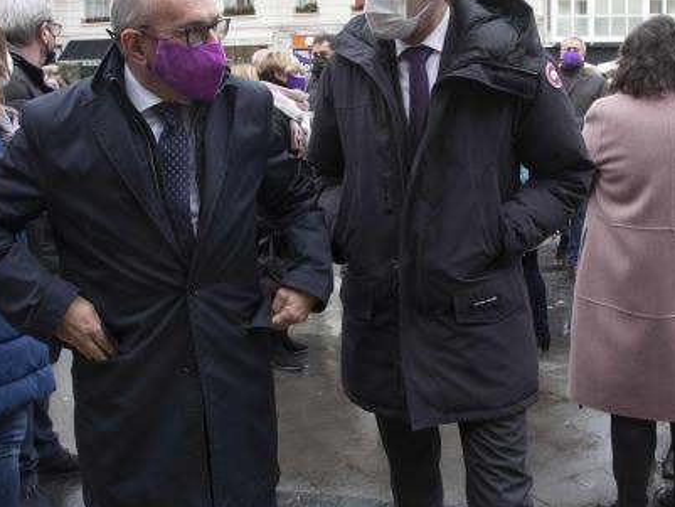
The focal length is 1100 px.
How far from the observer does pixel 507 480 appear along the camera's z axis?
3098mm

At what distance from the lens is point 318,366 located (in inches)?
263

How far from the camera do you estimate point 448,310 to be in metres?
3.13

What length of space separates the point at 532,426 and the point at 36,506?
2.41m

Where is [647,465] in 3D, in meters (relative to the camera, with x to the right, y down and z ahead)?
(1.12, 0.77, 3.96)

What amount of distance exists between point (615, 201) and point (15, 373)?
217cm

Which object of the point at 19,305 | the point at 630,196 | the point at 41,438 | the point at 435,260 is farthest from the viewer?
the point at 41,438

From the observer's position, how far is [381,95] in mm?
3161

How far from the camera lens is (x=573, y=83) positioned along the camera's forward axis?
8939 millimetres

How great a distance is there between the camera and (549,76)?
3.20 metres

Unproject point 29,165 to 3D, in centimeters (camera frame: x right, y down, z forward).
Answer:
(-77, -22, 275)

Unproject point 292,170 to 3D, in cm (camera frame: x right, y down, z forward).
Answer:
(-12, -22, 293)

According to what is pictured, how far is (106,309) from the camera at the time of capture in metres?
2.74

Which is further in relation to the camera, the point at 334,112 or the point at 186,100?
the point at 334,112

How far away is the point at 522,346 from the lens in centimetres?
323

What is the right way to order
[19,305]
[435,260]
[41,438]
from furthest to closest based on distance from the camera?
1. [41,438]
2. [435,260]
3. [19,305]

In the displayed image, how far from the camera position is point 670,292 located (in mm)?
3870

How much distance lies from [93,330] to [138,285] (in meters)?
0.16

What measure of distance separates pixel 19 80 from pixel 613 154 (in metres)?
2.43

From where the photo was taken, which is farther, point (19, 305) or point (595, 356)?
point (595, 356)

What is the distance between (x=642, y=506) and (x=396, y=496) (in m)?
1.03

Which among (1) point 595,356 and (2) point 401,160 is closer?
(2) point 401,160

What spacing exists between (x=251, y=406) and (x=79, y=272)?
55 cm
